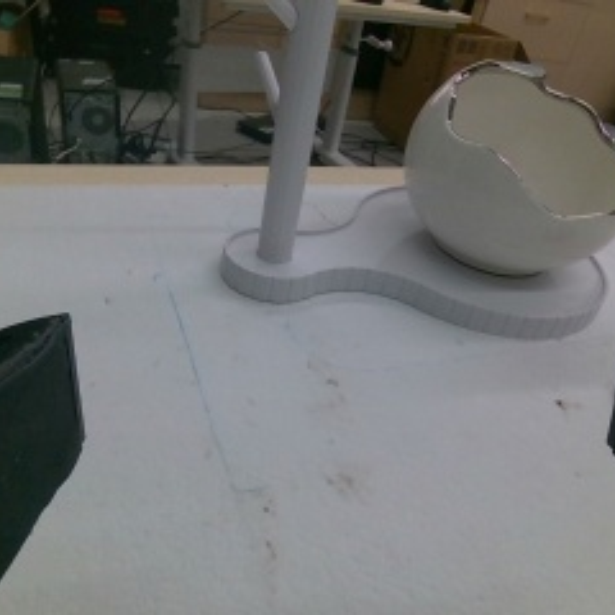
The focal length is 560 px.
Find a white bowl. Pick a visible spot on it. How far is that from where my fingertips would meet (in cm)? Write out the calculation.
Where the fingertips would meet: at (337, 344), depth ≈ 11.4 cm
White bowl: at (495, 211), depth ≈ 29.4 cm
Ahead = object depth - fingertip depth = 29.4 - 11.4 = 18.0 cm
Right of the fingertips ≈ 10.0 cm
Down from the fingertips ≈ -5.9 cm
Distance = √(ahead² + right² + down²) = √(18.0² + 10.0² + (-5.9)²) = 21.4 cm
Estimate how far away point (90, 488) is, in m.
0.199
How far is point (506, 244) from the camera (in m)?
0.305
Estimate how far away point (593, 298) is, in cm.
33.8
